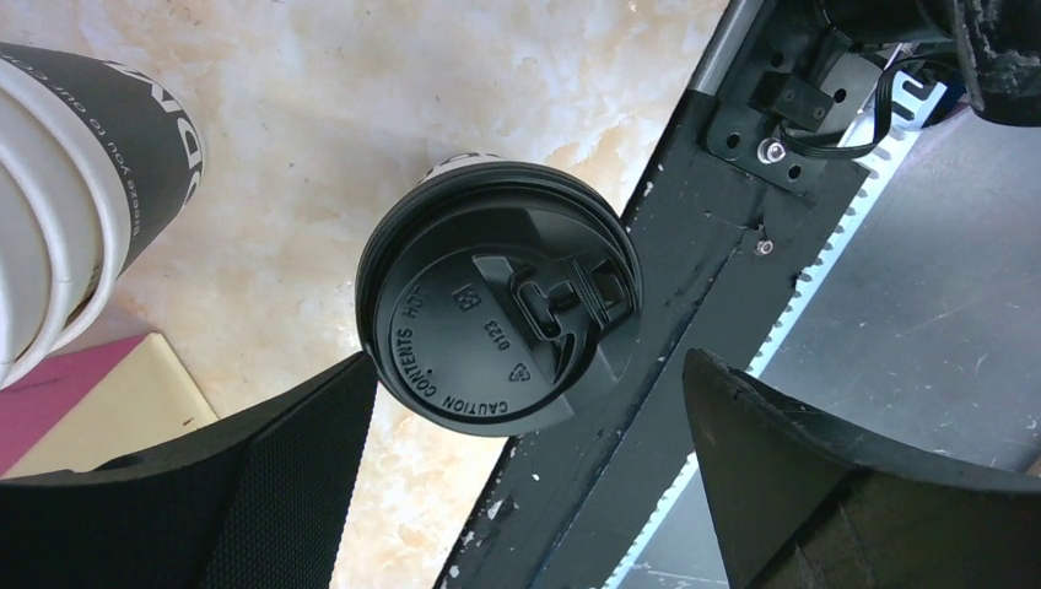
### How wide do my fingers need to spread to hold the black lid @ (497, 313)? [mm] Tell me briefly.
A gripper closing on the black lid @ (497, 313) needs an opening of about 82 millimetres.

